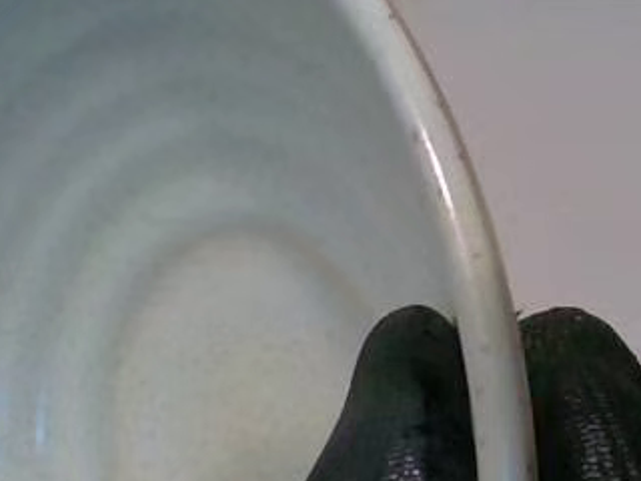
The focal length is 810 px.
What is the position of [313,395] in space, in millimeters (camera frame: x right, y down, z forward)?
(-1, 24, 122)

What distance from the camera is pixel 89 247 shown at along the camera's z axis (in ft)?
0.490

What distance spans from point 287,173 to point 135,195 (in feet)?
0.113

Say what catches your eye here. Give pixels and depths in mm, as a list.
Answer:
- bowl (101, 323): 148 mm

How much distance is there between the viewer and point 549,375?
0.230 ft

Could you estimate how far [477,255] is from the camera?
6.8 centimetres

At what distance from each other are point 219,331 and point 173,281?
0.013 m

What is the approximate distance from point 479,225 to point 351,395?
21 mm

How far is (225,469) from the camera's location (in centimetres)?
13.4

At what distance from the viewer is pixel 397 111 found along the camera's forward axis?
0.071 metres

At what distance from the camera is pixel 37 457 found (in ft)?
0.500

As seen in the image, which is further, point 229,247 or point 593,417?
point 229,247

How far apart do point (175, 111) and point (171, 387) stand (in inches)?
1.80

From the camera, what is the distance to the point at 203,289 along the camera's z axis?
13.8 centimetres

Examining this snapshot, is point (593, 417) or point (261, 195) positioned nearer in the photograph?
point (593, 417)

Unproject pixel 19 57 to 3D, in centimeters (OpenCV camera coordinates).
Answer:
(-4.9, -3.0, 14.1)

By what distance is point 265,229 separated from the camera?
0.129m
